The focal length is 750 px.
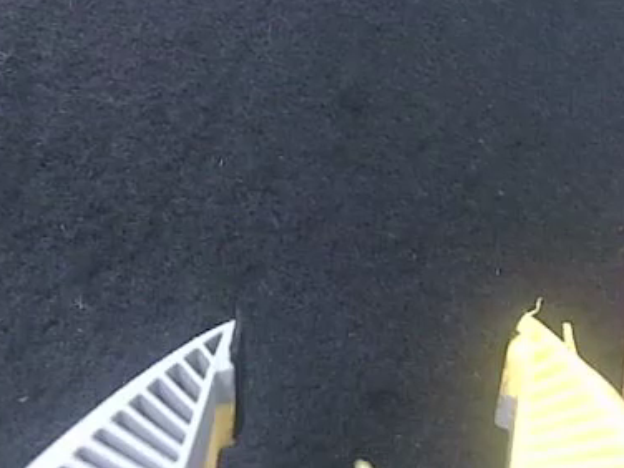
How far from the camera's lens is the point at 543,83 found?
264 millimetres

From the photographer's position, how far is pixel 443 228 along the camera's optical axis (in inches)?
8.76

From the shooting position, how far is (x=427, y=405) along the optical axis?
190mm

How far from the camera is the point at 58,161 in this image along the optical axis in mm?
211

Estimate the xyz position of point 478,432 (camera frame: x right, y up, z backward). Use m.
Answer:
(0.042, -0.050, -0.189)

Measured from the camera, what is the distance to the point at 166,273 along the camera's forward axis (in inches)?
7.80

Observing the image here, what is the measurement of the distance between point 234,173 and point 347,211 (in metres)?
0.035

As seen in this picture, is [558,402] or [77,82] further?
[77,82]

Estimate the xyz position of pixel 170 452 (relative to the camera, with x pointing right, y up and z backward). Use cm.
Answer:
(-1.9, -2.9, -9.9)

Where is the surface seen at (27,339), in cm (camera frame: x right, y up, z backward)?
(-6.8, -2.5, -18.2)

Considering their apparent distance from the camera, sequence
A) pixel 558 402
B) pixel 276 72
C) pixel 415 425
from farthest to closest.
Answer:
pixel 276 72, pixel 415 425, pixel 558 402

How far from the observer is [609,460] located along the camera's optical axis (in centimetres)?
9.6

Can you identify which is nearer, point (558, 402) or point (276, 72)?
point (558, 402)

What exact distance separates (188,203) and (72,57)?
0.063m

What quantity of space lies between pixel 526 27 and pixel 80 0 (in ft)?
0.519

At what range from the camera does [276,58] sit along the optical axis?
0.247 metres

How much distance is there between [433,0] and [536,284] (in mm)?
119

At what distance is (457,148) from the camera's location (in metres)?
0.241

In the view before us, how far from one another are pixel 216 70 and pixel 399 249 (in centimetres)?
8.3

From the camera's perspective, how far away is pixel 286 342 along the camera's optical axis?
19.4 centimetres

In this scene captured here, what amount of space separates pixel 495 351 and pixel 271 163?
0.276ft

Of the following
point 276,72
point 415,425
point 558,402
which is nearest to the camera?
point 558,402
